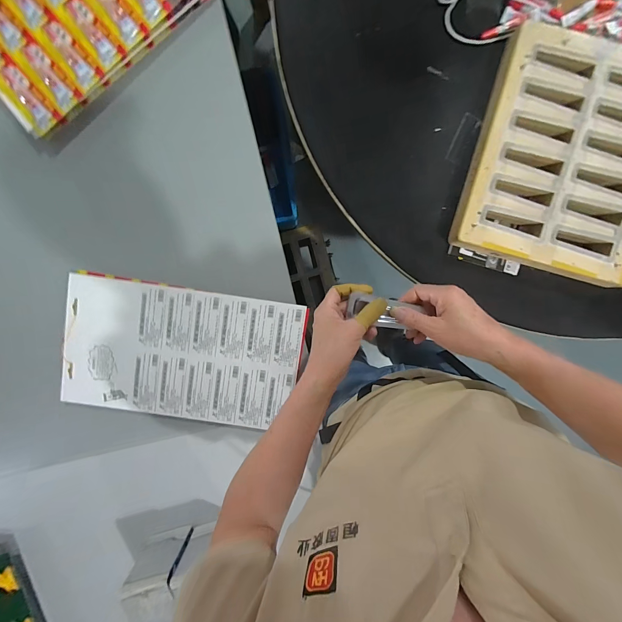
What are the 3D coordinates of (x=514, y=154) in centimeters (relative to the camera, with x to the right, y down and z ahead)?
(31.2, -24.1, 46.4)

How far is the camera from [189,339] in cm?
52.3

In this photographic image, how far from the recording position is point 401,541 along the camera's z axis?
0.651 ft

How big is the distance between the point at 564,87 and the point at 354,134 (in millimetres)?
323

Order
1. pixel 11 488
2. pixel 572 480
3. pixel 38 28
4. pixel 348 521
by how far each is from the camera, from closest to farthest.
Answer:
pixel 572 480
pixel 348 521
pixel 38 28
pixel 11 488

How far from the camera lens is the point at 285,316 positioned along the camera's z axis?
52.0 centimetres

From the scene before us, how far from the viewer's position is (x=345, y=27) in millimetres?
478

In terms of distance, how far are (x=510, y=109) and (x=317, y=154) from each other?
300 mm

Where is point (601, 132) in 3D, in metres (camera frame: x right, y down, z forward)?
(0.443, -0.272, 0.463)

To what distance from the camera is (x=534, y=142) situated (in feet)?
1.522

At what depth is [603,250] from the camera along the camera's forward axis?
19.12 inches

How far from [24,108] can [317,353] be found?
0.583m

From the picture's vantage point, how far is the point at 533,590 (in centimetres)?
15.0

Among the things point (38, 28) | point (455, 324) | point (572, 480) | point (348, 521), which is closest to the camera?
point (572, 480)

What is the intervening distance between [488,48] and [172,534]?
1003 millimetres

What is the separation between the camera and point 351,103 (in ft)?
1.608

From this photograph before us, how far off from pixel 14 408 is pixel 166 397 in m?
0.845

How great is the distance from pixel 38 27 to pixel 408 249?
0.673 meters

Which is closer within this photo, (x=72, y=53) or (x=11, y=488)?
(x=72, y=53)

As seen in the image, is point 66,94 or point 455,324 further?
point 66,94

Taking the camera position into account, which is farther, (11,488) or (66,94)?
(11,488)

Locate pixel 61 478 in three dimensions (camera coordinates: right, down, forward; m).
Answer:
(-0.964, 0.646, 1.118)

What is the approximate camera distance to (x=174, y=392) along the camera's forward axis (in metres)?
0.533
